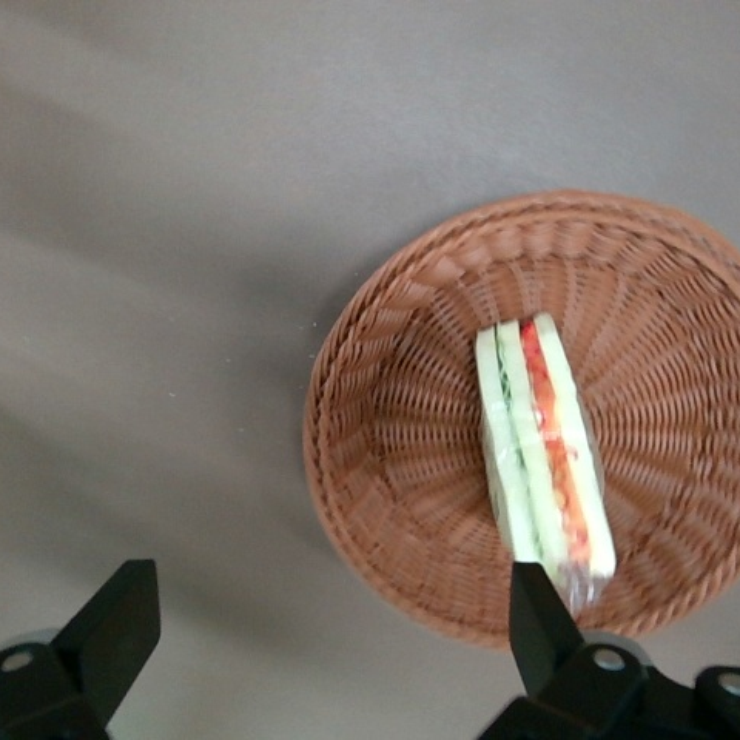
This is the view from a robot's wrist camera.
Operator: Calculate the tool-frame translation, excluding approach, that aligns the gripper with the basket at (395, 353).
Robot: 0.8 inches to the right, 1.2 inches up
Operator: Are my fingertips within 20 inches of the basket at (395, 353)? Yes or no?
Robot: yes
